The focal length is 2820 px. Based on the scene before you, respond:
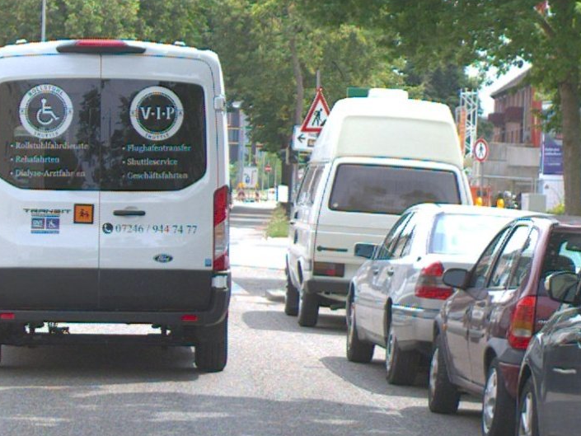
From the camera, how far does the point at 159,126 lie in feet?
66.9

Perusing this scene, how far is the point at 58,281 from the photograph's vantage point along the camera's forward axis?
20.3 metres

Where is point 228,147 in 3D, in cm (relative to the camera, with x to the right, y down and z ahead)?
(-45, -50, 2047)

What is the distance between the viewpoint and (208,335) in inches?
844

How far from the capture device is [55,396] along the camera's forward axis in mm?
19210

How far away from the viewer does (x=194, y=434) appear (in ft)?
54.3

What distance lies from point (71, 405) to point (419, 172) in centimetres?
1179

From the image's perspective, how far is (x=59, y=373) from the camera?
21117 mm

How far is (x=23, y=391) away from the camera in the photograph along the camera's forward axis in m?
19.4

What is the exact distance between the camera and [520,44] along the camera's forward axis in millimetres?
47520

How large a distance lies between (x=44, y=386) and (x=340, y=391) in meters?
2.14

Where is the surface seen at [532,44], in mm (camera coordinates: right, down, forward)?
(3865, -2758, 45417)

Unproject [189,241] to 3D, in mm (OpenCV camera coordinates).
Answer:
(-723, 171, 20388)

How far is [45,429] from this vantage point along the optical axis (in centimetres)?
1673
